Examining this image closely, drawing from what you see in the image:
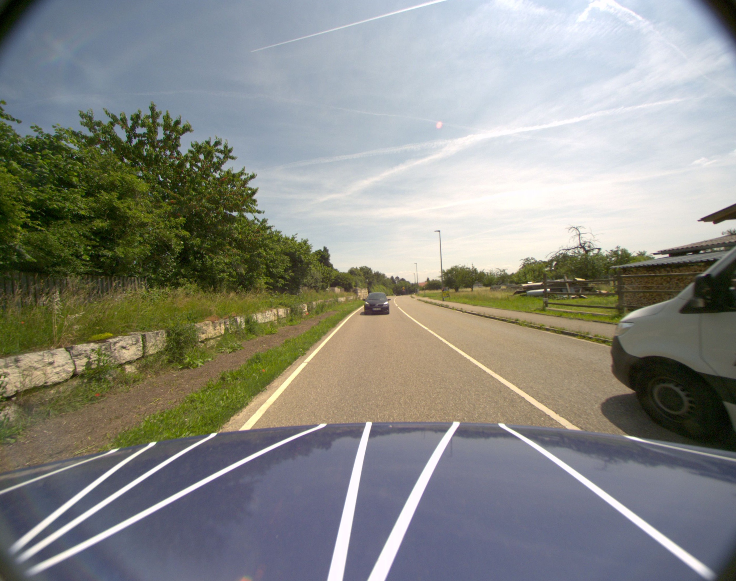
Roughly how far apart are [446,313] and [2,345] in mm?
17121

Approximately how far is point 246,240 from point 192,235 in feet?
11.7

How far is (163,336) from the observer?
19.8 ft

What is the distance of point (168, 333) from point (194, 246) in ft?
15.8

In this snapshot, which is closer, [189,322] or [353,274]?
[189,322]

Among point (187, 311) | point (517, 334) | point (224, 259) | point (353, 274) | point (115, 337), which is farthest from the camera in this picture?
point (353, 274)

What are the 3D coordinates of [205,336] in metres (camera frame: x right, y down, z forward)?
(-4.64, 1.21, 7.32)

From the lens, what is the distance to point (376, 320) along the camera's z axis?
1476cm

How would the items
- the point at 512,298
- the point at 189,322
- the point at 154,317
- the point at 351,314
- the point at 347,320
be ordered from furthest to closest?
the point at 512,298, the point at 351,314, the point at 347,320, the point at 189,322, the point at 154,317

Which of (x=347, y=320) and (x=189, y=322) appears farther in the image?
(x=347, y=320)

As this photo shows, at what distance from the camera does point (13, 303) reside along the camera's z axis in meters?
5.22

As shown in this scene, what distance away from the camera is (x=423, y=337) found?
9077 mm

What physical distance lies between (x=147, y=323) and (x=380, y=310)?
43.1 feet

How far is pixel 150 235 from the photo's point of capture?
26.6ft

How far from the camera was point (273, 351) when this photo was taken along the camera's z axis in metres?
7.86

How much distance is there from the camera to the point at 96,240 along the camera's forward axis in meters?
7.48

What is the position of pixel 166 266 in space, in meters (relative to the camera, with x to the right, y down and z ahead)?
(-7.32, -0.96, 9.32)

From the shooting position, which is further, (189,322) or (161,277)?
(161,277)

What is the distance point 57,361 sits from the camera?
13.2 ft

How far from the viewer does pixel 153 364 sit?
5.56 meters

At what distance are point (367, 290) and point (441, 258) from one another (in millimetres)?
34115

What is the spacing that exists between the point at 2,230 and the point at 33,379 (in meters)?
2.77

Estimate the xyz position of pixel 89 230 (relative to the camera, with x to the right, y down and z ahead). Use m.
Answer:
(-6.86, -1.55, 6.34)
